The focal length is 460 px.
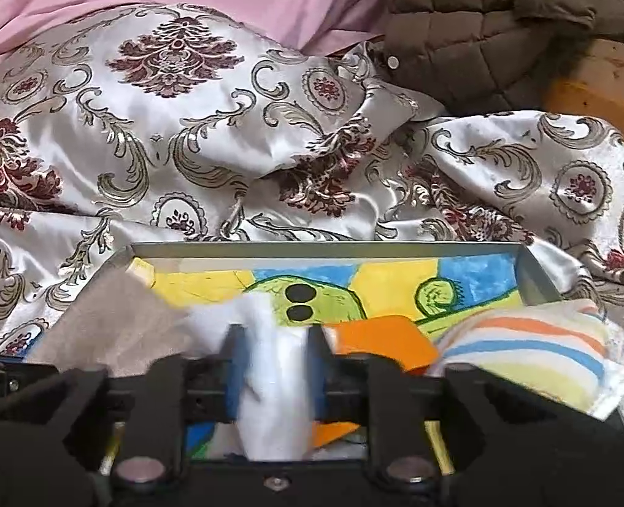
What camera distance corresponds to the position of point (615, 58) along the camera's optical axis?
39.6cm

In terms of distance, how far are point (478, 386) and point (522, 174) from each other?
37.8 cm

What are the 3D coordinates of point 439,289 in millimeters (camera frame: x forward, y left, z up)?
(340, -98, -28)

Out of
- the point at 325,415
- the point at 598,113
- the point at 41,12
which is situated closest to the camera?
the point at 325,415

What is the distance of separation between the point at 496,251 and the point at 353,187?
0.198 meters

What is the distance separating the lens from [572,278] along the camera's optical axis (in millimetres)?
308

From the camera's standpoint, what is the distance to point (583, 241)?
1.051 feet

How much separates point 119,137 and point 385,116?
307mm

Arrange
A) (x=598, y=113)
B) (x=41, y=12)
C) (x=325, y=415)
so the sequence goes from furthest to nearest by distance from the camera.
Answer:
(x=41, y=12)
(x=598, y=113)
(x=325, y=415)

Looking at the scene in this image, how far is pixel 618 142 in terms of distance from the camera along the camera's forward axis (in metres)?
0.348

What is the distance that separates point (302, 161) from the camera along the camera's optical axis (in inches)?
18.28

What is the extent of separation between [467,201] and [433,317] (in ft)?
0.614

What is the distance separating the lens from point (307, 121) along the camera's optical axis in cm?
50.0

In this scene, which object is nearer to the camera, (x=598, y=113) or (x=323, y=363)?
(x=323, y=363)

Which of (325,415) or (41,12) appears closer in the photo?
(325,415)

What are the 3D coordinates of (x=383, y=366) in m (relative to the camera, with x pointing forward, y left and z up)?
(0.097, -0.016, -0.025)

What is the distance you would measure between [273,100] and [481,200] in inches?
10.29

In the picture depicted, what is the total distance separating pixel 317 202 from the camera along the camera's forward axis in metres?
0.483

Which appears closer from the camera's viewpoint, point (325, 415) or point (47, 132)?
point (325, 415)

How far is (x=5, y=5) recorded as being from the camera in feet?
2.015

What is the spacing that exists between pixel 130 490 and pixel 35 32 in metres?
0.818

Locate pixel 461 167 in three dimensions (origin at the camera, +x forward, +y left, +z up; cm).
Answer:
(47.0, -16.3, 9.1)

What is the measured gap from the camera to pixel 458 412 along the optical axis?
0.078 meters
